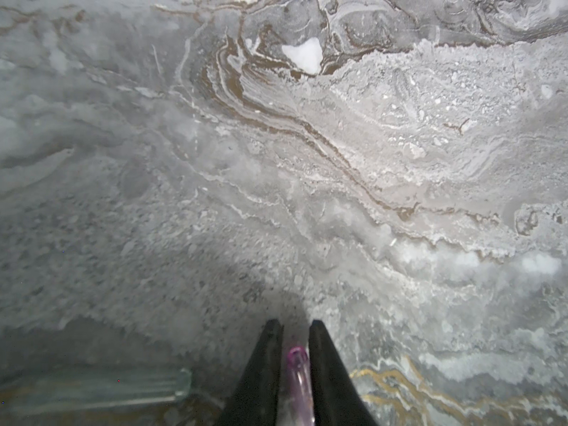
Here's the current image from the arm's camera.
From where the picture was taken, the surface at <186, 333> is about 90 millimeters away.
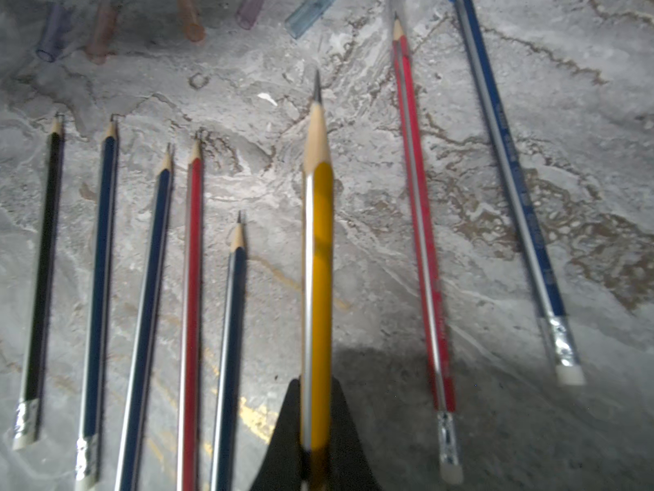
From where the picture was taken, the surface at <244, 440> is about 115 millimeters away.
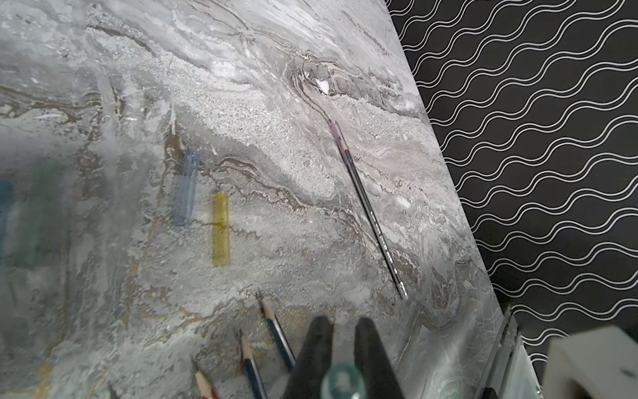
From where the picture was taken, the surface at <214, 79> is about 251 millimeters away.
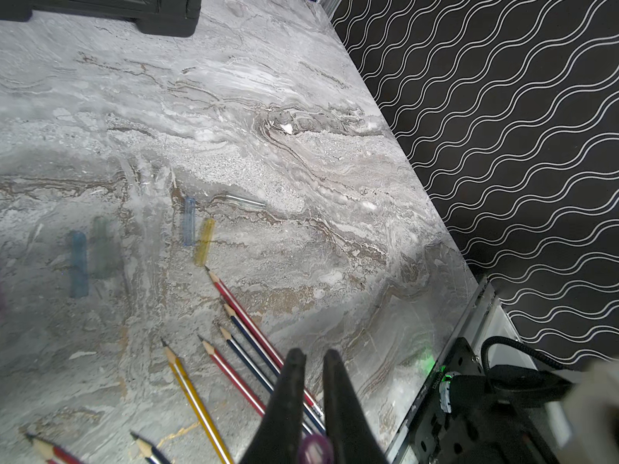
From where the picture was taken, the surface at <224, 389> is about 231 millimeters away.
